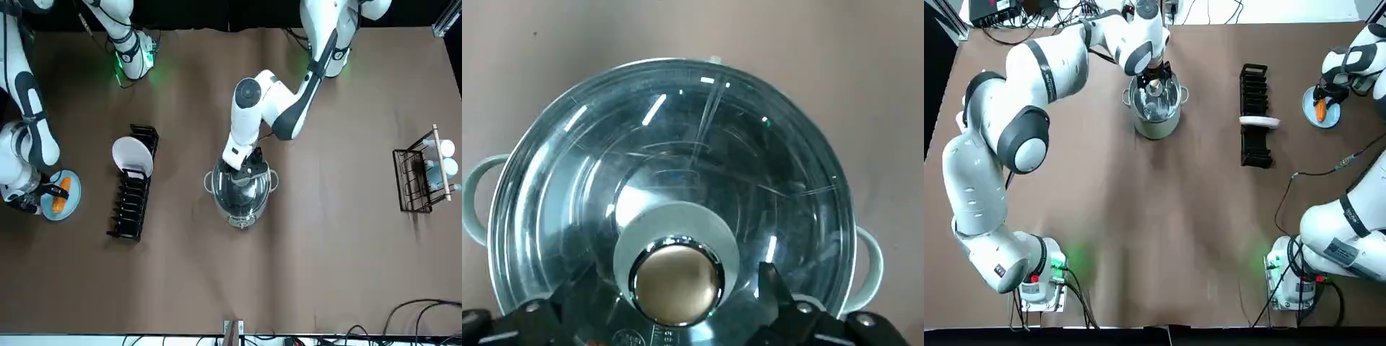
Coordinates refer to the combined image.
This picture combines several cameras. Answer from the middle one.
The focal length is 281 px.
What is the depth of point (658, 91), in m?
0.18
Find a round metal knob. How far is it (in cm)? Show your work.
Position in the image: (676, 281)
Endpoints: (647, 314), (705, 256)
Span in the image = √((705 - 647)² + (314 - 256)²) = 82 px
True span ≈ 3.8 cm
Distance = focal length × true span / span in the image = 281 × 3.8 / 82 = 13.0 cm
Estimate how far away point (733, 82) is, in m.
0.17
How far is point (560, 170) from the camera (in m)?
0.18
